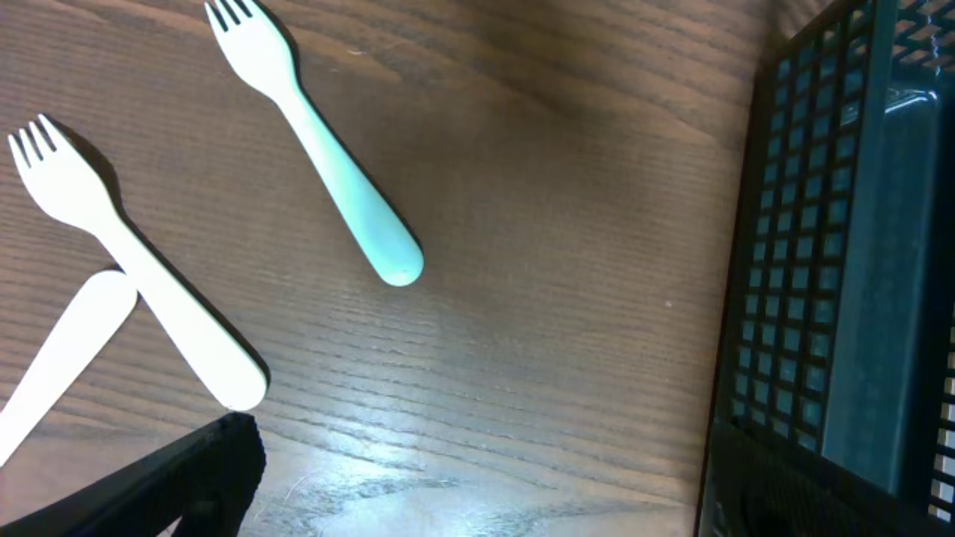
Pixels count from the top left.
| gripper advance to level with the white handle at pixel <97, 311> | 11 cm |
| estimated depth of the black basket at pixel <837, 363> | 16 cm |
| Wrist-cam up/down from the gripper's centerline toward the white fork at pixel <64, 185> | up |
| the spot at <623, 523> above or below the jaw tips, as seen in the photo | below |
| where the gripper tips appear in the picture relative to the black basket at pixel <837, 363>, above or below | below |
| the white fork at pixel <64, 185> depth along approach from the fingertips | 13 cm |
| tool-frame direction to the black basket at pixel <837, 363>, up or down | down |
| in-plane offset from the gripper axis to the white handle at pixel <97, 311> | 17 cm to the left / 4 cm down |
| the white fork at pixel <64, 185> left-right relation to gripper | left |
